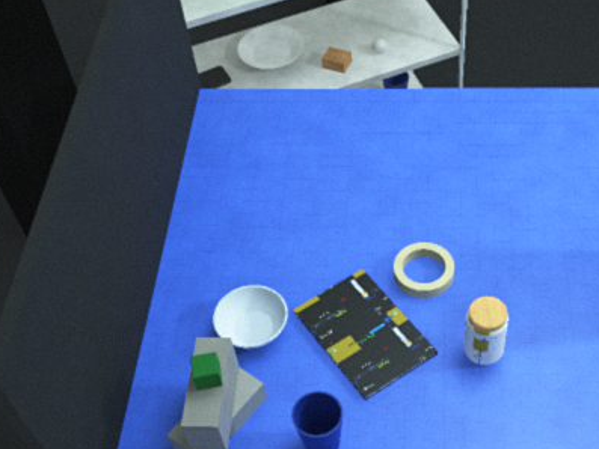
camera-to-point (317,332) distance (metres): 1.56
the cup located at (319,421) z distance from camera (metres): 1.43
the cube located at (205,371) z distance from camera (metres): 1.34
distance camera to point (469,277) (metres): 1.61
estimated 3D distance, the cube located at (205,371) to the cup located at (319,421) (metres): 0.21
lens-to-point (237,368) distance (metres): 1.47
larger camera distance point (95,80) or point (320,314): point (320,314)
